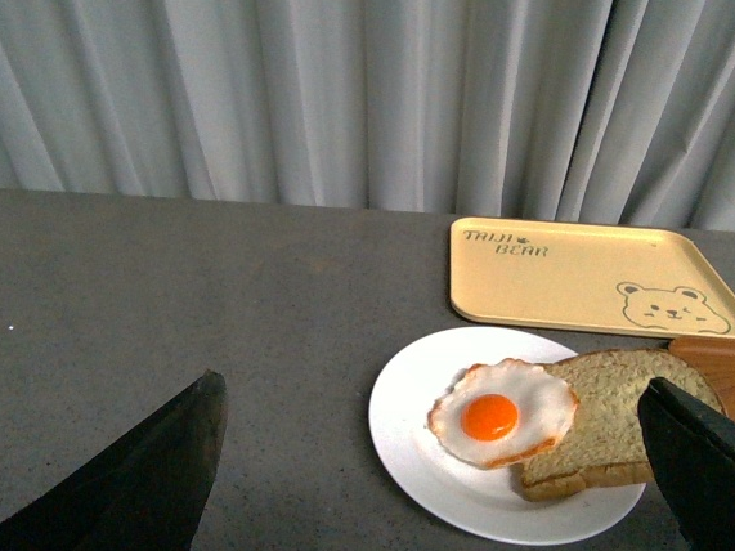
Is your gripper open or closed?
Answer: Open
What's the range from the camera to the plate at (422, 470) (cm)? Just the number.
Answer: 34.8
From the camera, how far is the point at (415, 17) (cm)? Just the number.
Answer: 59.8
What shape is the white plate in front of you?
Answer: Round
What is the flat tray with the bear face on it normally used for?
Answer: Holding or serving food
